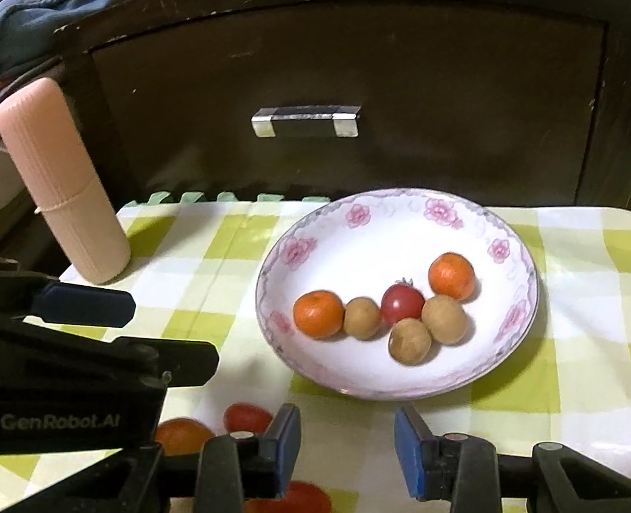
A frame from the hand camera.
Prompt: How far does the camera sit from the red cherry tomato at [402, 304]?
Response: 10.3 in.

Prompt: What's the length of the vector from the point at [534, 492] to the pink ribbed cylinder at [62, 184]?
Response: 13.8 in.

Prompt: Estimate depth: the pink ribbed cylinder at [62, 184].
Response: 11.7 in.

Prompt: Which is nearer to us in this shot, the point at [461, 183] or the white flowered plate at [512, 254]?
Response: The white flowered plate at [512, 254].

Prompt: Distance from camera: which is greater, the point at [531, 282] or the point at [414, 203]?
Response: The point at [414, 203].

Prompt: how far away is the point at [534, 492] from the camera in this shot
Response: 2.8 in.

